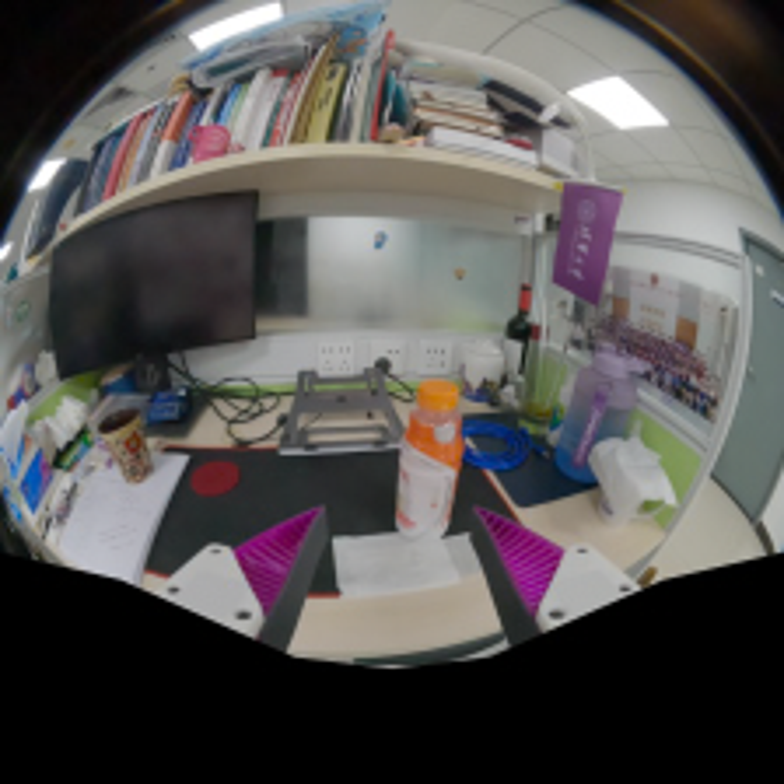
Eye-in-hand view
1. Report the depth value at the bottle seen at (432, 449). Round it.
28cm
2. With the gripper opened to 12cm, will the bottle seen at (432, 449) fit between the fingers?
yep
